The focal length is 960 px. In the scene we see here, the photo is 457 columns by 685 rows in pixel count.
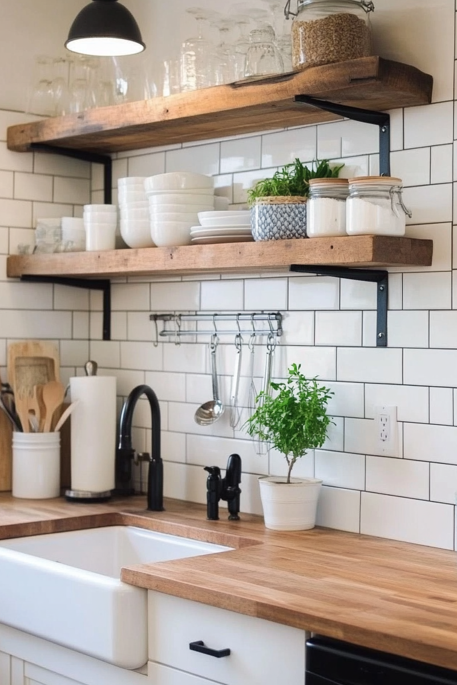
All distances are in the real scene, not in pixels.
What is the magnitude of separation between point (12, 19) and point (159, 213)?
3.19 feet

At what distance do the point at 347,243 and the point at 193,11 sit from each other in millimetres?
883

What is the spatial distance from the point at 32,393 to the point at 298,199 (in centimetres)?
120

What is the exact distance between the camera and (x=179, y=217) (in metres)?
2.62

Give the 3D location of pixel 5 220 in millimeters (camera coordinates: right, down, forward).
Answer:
(-727, -400, 3121)

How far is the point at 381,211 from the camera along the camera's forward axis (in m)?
2.13

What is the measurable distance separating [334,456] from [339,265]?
0.54 meters

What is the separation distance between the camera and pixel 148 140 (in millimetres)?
2952

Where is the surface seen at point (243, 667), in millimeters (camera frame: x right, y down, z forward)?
(28, 622, 1825)

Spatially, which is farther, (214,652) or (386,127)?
(386,127)

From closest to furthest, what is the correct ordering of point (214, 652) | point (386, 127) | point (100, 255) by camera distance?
1. point (214, 652)
2. point (386, 127)
3. point (100, 255)

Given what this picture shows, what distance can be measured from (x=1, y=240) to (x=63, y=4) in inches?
32.6

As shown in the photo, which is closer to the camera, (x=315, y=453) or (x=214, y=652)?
(x=214, y=652)

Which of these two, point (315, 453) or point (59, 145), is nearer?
point (315, 453)

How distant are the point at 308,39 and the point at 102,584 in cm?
133

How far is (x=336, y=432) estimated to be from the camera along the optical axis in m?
2.51

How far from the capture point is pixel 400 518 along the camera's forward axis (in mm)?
2346

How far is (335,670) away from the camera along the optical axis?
1.66 meters

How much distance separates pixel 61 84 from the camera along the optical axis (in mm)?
3016

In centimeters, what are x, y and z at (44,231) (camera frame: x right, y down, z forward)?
(-60, -36, 309)

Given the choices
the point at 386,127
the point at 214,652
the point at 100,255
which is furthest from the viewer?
the point at 100,255

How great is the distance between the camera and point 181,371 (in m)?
2.96

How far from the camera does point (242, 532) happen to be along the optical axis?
2434mm
